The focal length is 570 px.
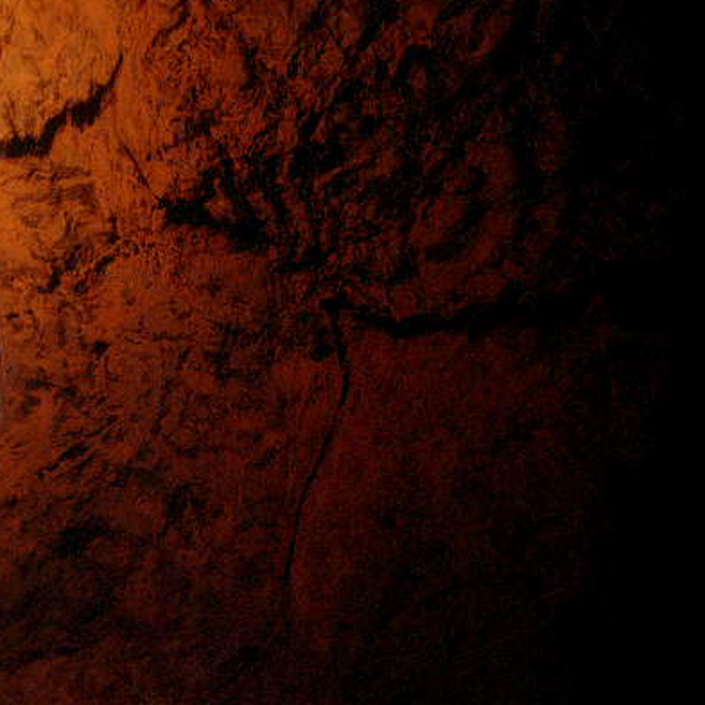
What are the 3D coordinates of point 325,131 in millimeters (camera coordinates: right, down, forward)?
(-85, -661, 1781)

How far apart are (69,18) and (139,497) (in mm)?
2227

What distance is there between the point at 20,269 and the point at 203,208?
150 centimetres

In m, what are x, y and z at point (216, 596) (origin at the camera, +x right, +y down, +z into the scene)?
(-0.59, 1.05, 2.38)

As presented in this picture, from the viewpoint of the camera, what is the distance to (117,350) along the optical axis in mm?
2911

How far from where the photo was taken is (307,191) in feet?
6.14

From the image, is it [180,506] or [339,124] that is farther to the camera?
[180,506]

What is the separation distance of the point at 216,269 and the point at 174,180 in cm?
36

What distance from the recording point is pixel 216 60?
1885 mm

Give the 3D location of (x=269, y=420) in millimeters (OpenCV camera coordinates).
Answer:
(-350, 293, 2389)

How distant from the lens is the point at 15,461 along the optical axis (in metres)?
3.00

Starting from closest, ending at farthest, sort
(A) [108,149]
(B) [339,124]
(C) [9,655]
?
(B) [339,124] < (A) [108,149] < (C) [9,655]

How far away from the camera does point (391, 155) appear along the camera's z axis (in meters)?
1.71

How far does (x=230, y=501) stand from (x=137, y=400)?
0.85 metres

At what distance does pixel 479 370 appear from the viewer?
5.25ft

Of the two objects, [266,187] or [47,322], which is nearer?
[266,187]

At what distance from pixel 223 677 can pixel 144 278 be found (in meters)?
1.78

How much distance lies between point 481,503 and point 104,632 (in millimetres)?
2239

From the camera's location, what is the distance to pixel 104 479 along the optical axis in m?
2.96

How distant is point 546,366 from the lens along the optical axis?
147cm

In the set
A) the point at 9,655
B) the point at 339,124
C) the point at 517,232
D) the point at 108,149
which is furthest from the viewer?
the point at 9,655

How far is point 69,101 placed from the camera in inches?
105

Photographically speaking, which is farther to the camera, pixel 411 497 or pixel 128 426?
pixel 128 426
